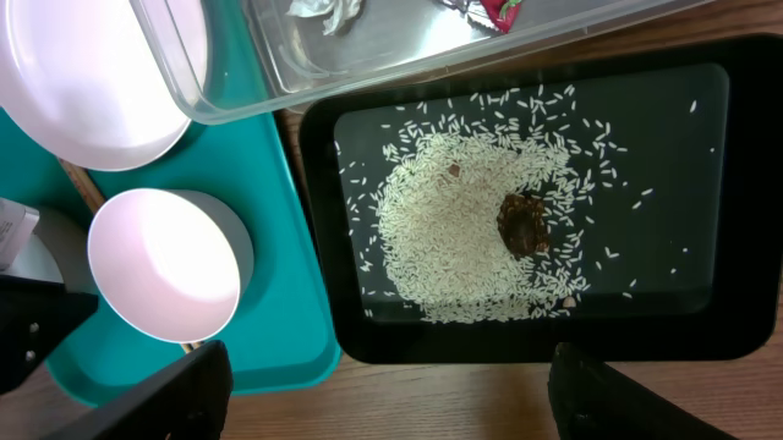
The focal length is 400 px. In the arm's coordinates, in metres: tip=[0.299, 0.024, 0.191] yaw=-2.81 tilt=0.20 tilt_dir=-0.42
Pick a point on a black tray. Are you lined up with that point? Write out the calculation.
Black tray: at (705, 319)
Spot straight below the gripper: (430, 189)
Offset right in the image ≈ 0.190 m
Offset up in the image ≈ -0.082 m
Image right, in the arm's axes = (cos(yaw), sin(yaw)) = (cos(-2.81), sin(-2.81)) = (-0.946, -0.326)
Image up, in the arm's axes = (-sin(yaw), cos(yaw)) = (0.326, -0.946)
Move = offset right × image right + offset up × image up = 0.190 × (-0.946, -0.326) + (-0.082) × (0.326, -0.946) = (-0.206, 0.016) m
New position = tip + move = (0.299, 0.024) + (-0.206, 0.016) = (0.093, 0.040) m
Distance to move = √((-0.206)² + 0.016²) = 0.207 m
Lined up (within 0.02 m)? 0.207 ≥ 0.02, so no
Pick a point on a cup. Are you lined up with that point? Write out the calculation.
Cup: at (169, 245)
Spot straight below the gripper: (430, 189)
Offset right in the image ≈ -0.211 m
Offset up in the image ≈ -0.052 m
Image right, in the arm's axes = (cos(yaw), sin(yaw)) = (cos(-2.81), sin(-2.81)) = (-0.946, -0.326)
Image up, in the arm's axes = (-sin(yaw), cos(yaw)) = (0.326, -0.946)
Move = offset right × image right + offset up × image up = -0.211 × (-0.946, -0.326) + (-0.052) × (0.326, -0.946) = (0.183, 0.118) m
New position = tip + move = (0.299, 0.024) + (0.183, 0.118) = (0.482, 0.142) m
Distance to move = √(0.183² + 0.118²) = 0.218 m
Lined up (within 0.02 m)? 0.218 ≥ 0.02, so no
